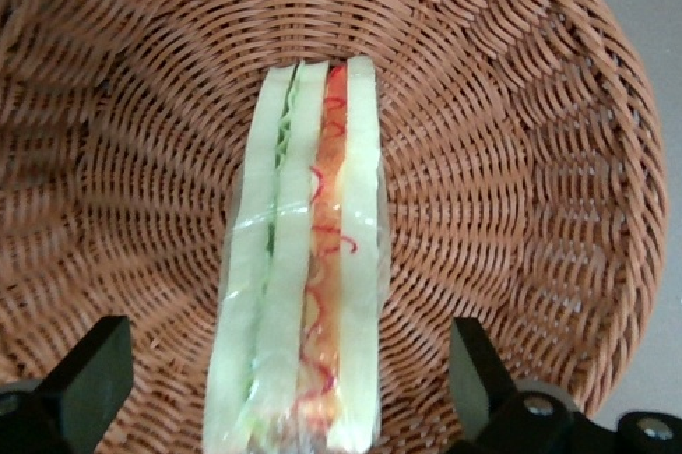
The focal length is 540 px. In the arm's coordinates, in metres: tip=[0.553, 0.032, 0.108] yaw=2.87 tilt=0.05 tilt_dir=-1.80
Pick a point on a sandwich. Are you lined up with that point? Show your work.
Sandwich: at (303, 271)
Going straight down, the gripper lands at: (294, 324)
Error right in the picture ≈ 0.003 m
Error up in the picture ≈ 0.013 m
Picture right, in the arm's axes = (cos(yaw), sin(yaw)) = (cos(2.87), sin(2.87)) = (-0.963, 0.268)
Picture up, in the arm's axes = (-sin(yaw), cos(yaw)) = (-0.268, -0.963)
Move = error right × picture right + error up × picture up = 0.003 × (-0.963, 0.268) + 0.013 × (-0.268, -0.963) = (-0.006, -0.012) m
Goal = tip + move = (0.553, 0.032) + (-0.006, -0.012) = (0.547, 0.020) m
Distance to move = √((-0.006)² + (-0.012)²) = 0.013 m
Lined up (within 0.02 m)? 0.013 < 0.02, so yes
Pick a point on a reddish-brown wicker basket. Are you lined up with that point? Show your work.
Reddish-brown wicker basket: at (499, 88)
Going straight down, the gripper lands at: (294, 324)
Error right in the picture ≈ 0.090 m
Error up in the picture ≈ 0.070 m
Picture right, in the arm's axes = (cos(yaw), sin(yaw)) = (cos(2.87), sin(2.87)) = (-0.963, 0.268)
Picture up, in the arm's axes = (-sin(yaw), cos(yaw)) = (-0.268, -0.963)
Move = error right × picture right + error up × picture up = 0.090 × (-0.963, 0.268) + 0.070 × (-0.268, -0.963) = (-0.105, -0.043) m
Goal = tip + move = (0.553, 0.032) + (-0.105, -0.043) = (0.448, -0.011) m
Distance to move = √((-0.105)² + (-0.043)²) = 0.113 m
Lined up (within 0.02 m)? 0.113 ≥ 0.02, so no
